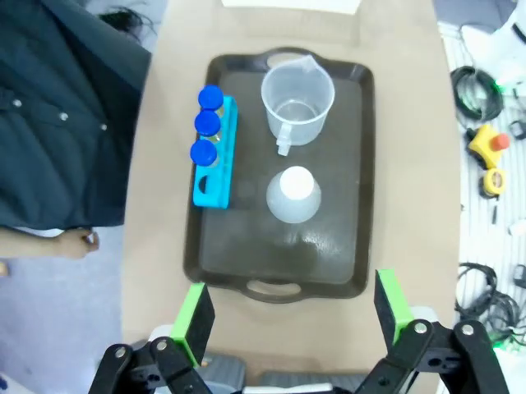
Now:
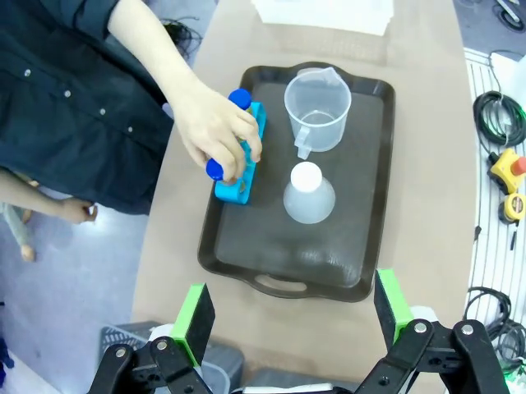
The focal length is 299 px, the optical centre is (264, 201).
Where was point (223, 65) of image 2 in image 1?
[184, 56]
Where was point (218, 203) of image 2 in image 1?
[197, 210]
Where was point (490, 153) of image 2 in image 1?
[467, 129]
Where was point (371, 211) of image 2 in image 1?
[359, 203]
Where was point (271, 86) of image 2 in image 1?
[239, 75]
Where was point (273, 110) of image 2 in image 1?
[244, 102]
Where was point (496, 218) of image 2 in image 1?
[476, 194]
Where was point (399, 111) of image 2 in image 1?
[378, 94]
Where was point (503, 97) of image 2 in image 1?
[477, 71]
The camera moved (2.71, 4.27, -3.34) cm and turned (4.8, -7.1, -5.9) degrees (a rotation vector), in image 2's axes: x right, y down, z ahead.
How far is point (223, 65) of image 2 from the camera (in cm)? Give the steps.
In image 1: (184, 56)
Lens distortion: too large to triangulate
Depth ~ 58.5 cm
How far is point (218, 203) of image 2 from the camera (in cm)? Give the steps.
In image 1: (197, 210)
Lens distortion: small
Without the rotation = (197, 210) rotated by (-4.8, 7.1, 5.9) degrees = (233, 230)
Parallax in y = 230 - 203 = 27 px
Pixels from centre = 230 - 201 = 29 px
Depth = (focal length * move down - pixels from centre * move ahead) / parallax = (299 * 4.27 - 29 * (-3.34)) / 27 = (1276.73 - (-96.86)) / 27 = 1373.59 / 27 = 50.9 cm
